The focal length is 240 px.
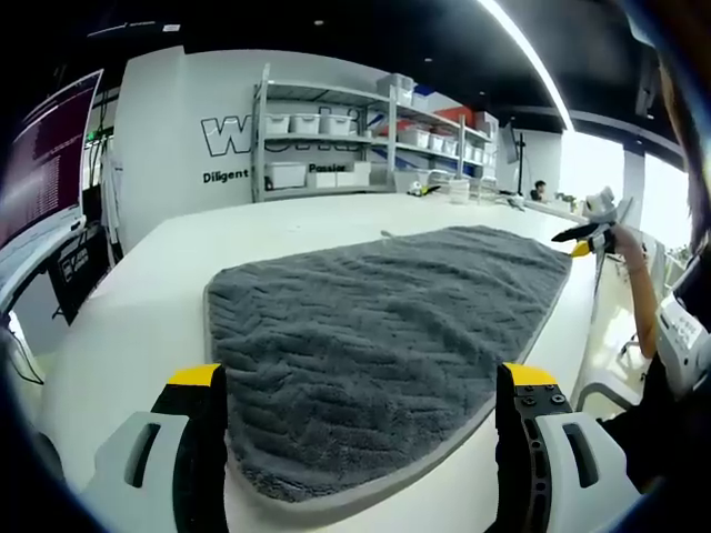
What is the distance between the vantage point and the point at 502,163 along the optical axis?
4.70m

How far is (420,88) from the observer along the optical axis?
3.21 meters

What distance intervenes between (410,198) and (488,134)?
13.875 feet

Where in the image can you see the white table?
(122,322)

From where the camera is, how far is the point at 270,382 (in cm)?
14.4

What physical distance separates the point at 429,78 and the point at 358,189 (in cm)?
272.0

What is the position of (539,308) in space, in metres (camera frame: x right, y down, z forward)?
(0.229, 0.054, 0.235)

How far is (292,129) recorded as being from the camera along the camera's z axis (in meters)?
2.06

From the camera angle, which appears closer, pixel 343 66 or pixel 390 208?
pixel 390 208

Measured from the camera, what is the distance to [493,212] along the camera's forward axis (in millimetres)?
1020

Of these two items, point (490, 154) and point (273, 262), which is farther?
point (490, 154)

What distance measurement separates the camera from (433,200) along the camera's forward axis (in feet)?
4.02

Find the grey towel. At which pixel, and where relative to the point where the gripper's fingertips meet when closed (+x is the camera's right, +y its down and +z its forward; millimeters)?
(378, 344), offset (18, 16, 66)

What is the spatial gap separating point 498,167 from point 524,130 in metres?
1.40

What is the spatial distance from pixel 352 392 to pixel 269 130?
2.40 m

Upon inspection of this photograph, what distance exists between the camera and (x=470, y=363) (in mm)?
166

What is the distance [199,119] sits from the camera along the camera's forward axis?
5.597ft

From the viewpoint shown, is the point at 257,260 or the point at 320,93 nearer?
the point at 257,260

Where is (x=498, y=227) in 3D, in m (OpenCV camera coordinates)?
(0.462, -0.131, 0.686)
